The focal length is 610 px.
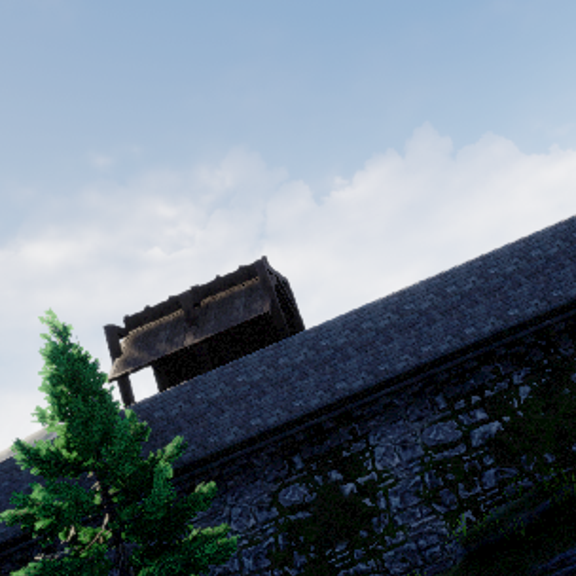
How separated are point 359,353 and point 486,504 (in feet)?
19.9

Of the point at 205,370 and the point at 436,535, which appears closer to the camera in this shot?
the point at 436,535

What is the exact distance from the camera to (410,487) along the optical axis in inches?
739

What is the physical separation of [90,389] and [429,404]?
1019cm

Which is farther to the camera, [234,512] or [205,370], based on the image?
[205,370]

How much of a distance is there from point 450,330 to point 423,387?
2049 mm

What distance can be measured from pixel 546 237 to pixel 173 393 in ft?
44.0

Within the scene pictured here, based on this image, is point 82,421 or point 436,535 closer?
point 82,421

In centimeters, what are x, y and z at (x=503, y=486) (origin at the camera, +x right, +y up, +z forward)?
(665, -609, 1792)

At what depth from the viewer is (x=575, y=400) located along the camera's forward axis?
1775 cm

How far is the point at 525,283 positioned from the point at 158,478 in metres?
12.3

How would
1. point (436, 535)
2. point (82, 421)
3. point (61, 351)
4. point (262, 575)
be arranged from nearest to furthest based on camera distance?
point (82, 421) < point (61, 351) < point (436, 535) < point (262, 575)

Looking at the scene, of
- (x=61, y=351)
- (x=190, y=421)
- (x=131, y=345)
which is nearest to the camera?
(x=61, y=351)

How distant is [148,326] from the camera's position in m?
24.5

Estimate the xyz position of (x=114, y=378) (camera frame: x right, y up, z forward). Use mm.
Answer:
(-5633, -3042, 22170)

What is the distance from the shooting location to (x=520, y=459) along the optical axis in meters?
17.9

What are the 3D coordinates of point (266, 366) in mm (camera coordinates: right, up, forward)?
(-545, -2594, 20587)

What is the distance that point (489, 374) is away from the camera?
61.5ft

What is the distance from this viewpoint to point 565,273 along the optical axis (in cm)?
1819

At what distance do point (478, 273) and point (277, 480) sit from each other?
9317 mm

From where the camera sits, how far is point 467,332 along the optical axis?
18775 millimetres

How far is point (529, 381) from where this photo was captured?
60.1ft

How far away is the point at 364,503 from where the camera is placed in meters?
19.1
